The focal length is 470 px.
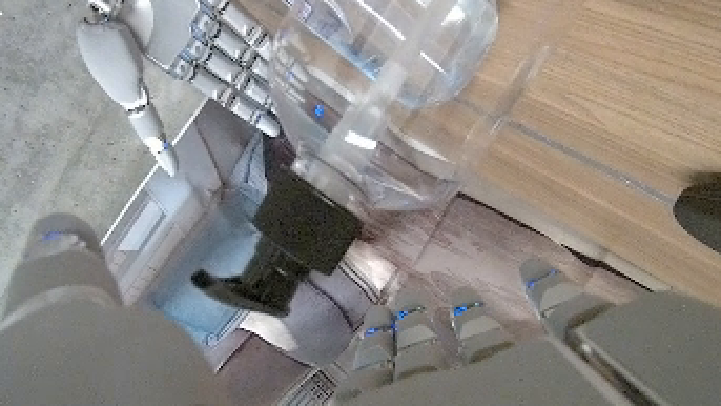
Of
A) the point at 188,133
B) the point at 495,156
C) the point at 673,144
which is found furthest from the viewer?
the point at 188,133

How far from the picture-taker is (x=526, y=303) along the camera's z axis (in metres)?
0.67

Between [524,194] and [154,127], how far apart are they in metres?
0.49

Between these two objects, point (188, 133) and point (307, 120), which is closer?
point (307, 120)

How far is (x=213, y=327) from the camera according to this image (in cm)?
79.3

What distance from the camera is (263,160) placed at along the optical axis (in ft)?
2.69

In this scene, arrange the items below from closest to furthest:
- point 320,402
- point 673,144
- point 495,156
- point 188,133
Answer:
point 673,144, point 495,156, point 320,402, point 188,133

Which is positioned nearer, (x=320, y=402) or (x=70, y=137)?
(x=320, y=402)

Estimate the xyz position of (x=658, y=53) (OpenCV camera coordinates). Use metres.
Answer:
(0.156, -0.070, 0.271)

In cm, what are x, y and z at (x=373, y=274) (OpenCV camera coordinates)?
(1.9, 11.2, 77.4)

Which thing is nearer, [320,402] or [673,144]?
[673,144]

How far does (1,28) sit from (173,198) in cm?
35.5

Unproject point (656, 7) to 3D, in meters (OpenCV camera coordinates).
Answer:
(0.139, -0.083, 0.246)

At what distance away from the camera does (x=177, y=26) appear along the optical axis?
1.312 feet

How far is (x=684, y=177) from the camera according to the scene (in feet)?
1.22

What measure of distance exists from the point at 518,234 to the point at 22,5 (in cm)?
81.7

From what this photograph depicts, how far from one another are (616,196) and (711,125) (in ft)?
0.63

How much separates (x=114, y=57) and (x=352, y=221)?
0.32m

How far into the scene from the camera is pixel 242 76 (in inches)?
17.48

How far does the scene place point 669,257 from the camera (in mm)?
531

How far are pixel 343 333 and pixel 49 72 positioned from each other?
0.64 meters

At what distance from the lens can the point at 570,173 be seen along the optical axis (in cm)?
50.1

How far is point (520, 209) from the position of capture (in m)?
0.71
